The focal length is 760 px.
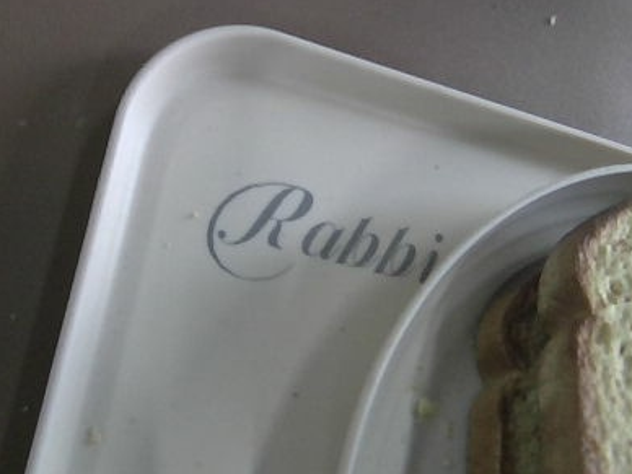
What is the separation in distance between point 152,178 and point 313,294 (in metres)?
0.053

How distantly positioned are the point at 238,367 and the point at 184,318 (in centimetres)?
1.9

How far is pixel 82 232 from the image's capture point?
18.8 centimetres

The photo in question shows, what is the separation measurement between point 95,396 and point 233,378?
0.113 feet

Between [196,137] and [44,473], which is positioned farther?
[196,137]

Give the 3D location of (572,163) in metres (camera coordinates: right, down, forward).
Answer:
(0.081, -0.023, 0.240)

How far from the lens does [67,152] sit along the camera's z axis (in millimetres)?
189

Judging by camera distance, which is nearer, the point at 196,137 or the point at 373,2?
the point at 196,137

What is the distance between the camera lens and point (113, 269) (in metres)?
0.188

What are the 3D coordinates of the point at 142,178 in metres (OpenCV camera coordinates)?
(-0.045, -0.015, 0.193)

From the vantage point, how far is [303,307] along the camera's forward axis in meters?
0.204

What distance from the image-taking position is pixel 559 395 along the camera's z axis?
16.9 cm

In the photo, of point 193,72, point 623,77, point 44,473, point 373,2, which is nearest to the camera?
point 44,473

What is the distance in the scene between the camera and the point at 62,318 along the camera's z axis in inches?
7.23

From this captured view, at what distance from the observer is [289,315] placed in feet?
0.664

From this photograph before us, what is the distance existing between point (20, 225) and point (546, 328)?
12.8cm

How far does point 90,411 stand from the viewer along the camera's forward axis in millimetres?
182

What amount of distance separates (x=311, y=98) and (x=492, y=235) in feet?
0.206

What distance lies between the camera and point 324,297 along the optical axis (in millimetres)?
207

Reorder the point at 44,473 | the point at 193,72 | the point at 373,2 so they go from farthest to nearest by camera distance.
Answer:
1. the point at 373,2
2. the point at 193,72
3. the point at 44,473

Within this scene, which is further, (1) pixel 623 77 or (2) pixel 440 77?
(1) pixel 623 77

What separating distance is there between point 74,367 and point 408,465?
8.4cm

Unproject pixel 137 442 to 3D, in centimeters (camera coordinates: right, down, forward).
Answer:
(-4.3, 5.0, 18.5)
